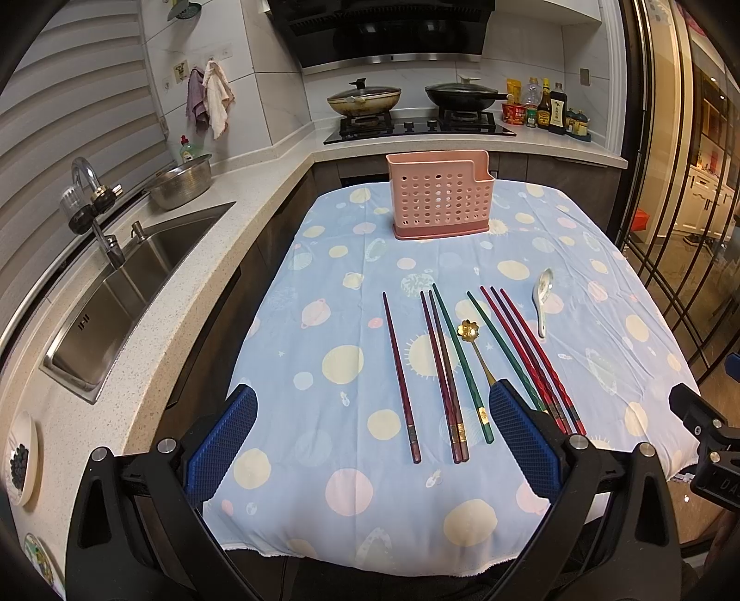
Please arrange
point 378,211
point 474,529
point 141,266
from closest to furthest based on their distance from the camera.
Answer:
point 474,529, point 378,211, point 141,266

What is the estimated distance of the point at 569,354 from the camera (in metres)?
0.292

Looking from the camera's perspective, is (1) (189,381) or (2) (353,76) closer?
(1) (189,381)

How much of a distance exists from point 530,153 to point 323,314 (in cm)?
94.9

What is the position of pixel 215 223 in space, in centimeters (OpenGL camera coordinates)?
(-35.4, 17.6, -56.3)

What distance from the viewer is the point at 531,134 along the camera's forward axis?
913 millimetres

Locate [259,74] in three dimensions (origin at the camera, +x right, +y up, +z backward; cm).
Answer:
(-39.3, 79.6, -70.9)

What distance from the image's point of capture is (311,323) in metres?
0.385

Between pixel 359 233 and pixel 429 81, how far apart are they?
3.886 feet

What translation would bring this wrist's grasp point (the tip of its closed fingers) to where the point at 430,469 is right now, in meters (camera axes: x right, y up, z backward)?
(0.057, -0.125, -0.099)

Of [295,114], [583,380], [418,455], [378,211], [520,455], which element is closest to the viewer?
[520,455]

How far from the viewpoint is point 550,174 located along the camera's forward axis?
34.12 inches

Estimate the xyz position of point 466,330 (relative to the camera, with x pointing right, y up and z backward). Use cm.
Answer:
(11.8, -3.8, -33.6)

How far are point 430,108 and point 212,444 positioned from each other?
1586 millimetres

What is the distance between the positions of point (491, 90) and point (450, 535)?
1.361 metres

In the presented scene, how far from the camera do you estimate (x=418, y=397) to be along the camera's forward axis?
0.289 metres

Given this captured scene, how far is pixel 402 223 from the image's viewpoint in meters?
0.488

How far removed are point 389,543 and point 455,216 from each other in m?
0.486

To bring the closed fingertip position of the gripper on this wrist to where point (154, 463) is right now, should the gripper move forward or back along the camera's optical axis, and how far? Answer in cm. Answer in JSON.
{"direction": "back", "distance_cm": 7.8}

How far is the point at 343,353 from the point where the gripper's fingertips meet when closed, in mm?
217

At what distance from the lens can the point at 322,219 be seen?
1.977 feet

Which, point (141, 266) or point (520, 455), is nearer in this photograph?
point (520, 455)

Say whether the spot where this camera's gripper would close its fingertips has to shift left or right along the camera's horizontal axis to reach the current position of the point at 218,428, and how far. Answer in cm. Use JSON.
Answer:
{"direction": "left", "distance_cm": 4.8}

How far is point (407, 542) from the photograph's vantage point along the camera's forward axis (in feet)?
0.590

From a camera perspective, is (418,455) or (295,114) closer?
(418,455)

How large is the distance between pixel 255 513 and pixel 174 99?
1.294 m

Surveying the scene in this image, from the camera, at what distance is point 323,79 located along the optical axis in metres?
1.128
